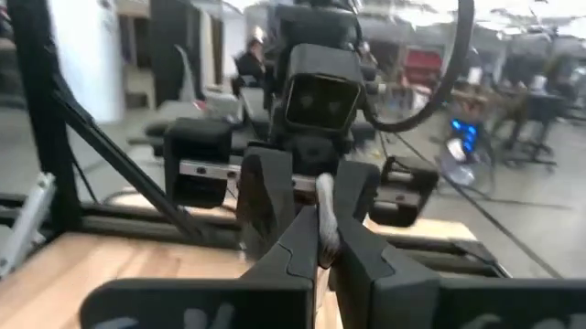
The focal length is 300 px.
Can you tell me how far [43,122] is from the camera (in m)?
0.427

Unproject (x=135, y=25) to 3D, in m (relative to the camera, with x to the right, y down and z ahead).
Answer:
(-2.128, -1.888, 3.944)

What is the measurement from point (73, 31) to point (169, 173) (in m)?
4.113

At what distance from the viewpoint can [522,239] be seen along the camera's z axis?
227.5 centimetres

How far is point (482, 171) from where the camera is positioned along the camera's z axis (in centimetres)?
296.8

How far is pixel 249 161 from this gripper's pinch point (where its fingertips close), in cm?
8.3

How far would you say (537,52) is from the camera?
12.010ft

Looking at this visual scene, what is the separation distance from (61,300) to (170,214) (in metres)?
0.169

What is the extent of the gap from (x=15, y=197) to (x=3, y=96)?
4105 millimetres

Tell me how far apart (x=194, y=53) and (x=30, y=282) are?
10.571 ft

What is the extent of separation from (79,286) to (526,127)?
4.908m

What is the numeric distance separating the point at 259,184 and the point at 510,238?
2773mm

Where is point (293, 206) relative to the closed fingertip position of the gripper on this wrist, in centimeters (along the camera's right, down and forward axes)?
(-1.1, 0.4, 5.5)

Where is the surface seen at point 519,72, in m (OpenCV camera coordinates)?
(2.899, -1.195, 3.767)

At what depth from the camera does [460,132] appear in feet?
10.793

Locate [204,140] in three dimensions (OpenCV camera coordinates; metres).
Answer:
(-0.055, -0.016, 0.184)

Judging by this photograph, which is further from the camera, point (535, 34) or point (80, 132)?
point (535, 34)

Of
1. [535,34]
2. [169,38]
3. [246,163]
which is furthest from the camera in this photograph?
[535,34]

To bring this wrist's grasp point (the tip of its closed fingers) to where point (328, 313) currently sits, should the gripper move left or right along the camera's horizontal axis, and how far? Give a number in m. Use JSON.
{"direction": "right", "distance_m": 0.036}

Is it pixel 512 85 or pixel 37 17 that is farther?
pixel 512 85

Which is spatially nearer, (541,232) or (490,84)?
(541,232)

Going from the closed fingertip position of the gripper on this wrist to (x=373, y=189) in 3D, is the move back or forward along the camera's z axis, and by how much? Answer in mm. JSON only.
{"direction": "forward", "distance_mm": 80}

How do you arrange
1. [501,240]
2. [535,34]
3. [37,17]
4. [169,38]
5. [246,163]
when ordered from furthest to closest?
[535,34] → [169,38] → [501,240] → [37,17] → [246,163]

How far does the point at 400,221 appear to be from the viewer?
0.233 metres

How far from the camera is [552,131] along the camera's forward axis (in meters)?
4.057

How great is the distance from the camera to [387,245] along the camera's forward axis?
0.074 metres

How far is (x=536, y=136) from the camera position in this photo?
3.802 m
